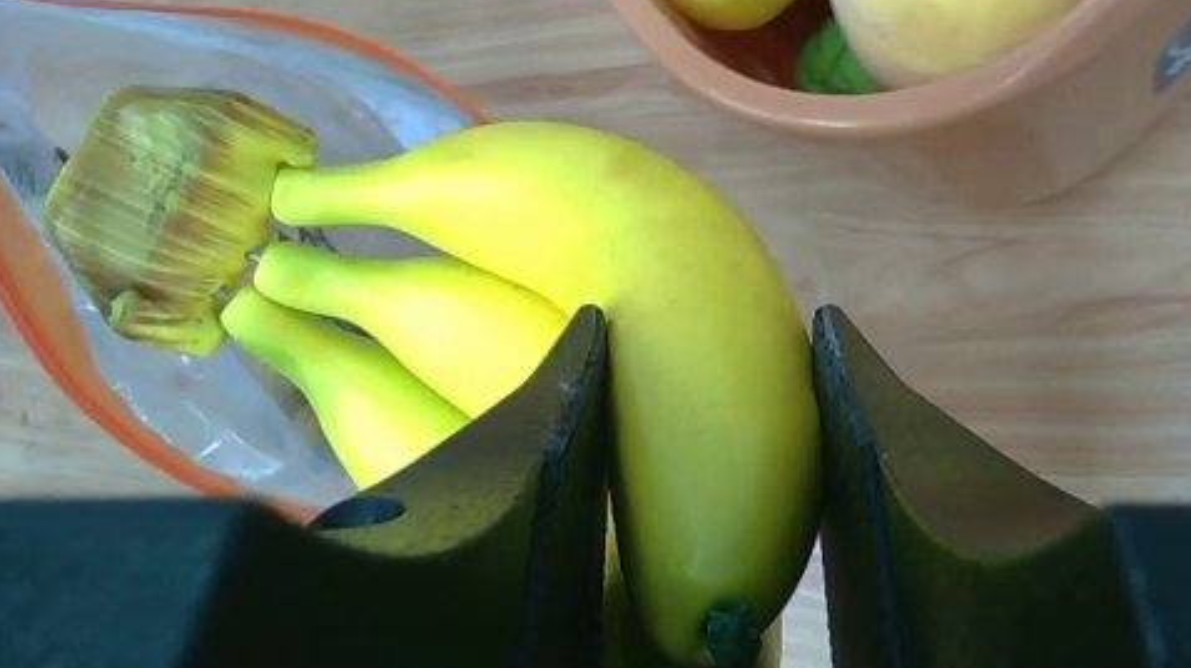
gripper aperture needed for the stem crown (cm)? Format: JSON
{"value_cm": 4.1}

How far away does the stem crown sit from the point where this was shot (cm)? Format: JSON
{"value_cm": 19.2}

